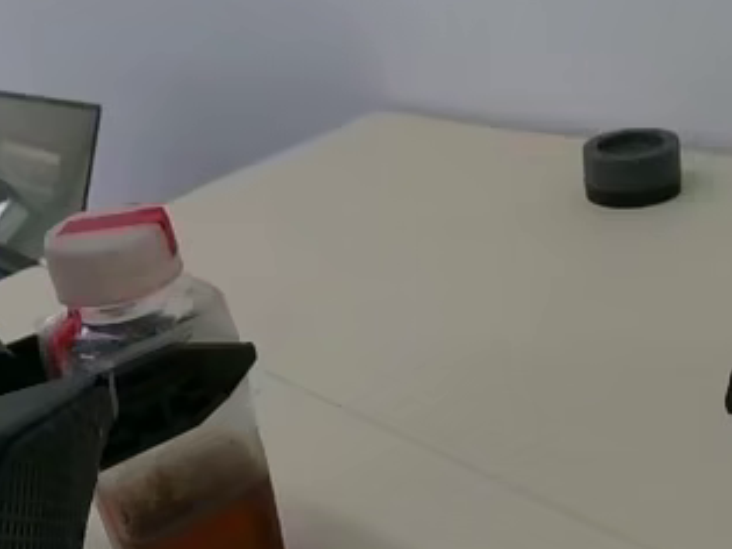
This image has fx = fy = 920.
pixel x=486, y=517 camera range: 356mm
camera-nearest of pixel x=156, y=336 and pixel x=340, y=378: pixel x=156, y=336
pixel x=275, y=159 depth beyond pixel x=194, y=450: 538mm
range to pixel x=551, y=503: 357mm
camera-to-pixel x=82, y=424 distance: 89mm
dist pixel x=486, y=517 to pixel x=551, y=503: 26mm
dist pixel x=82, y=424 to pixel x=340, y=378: 381mm
